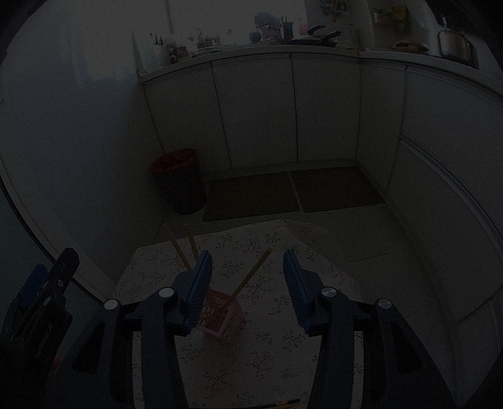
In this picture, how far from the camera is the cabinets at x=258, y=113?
Depth: 0.952 m.
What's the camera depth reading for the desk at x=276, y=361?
Its depth is about 0.266 m.
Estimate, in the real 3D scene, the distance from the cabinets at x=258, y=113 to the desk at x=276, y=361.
Just about 1.040 m.
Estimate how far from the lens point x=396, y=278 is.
Somewhere near 0.565 m.
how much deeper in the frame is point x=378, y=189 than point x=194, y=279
About 0.863 m further away.
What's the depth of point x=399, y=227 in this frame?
Its depth is about 0.741 m.
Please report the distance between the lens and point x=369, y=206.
Looks like 0.884 m.
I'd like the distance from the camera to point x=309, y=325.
It's roughly 0.064 m from the lens.
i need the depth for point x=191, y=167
Somewhere near 0.892 m.
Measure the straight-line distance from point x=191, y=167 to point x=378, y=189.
It comes to 1.040 m.
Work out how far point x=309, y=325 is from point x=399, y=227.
0.993 m or so.
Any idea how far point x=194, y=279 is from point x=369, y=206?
Roughly 1.037 m in a straight line.
